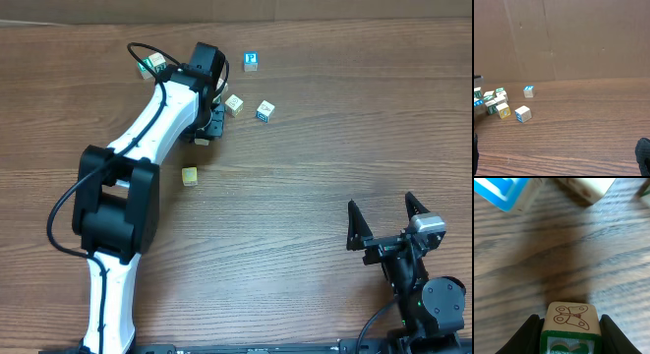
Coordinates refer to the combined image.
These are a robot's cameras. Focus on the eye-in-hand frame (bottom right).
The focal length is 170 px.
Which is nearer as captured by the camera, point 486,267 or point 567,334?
point 567,334

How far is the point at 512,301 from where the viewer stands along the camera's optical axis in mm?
123

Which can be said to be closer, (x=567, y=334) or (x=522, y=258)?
(x=567, y=334)

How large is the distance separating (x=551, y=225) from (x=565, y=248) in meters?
0.018

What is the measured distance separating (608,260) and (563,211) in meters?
0.043

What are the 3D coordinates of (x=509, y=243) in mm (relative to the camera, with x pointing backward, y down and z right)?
(-113, -15, -35)

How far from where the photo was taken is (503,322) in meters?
0.128

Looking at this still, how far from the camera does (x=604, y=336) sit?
0.076 metres

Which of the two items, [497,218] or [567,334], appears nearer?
[567,334]

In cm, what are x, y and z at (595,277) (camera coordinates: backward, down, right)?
(-11.5, 0.8, 2.3)

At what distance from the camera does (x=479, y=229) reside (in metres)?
0.112

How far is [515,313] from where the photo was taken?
0.126 meters

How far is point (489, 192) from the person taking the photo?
0.077 meters

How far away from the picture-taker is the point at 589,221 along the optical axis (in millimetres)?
106

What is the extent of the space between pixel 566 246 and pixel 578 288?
0.100ft

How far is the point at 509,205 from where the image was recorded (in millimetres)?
78
